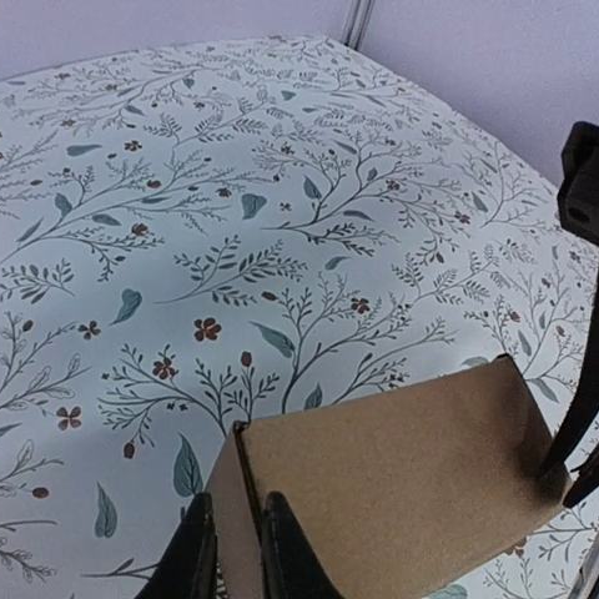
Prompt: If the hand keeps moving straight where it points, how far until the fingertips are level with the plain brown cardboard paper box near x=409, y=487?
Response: It's 8 millimetres.

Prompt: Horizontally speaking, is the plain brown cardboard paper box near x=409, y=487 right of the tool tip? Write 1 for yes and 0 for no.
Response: 1

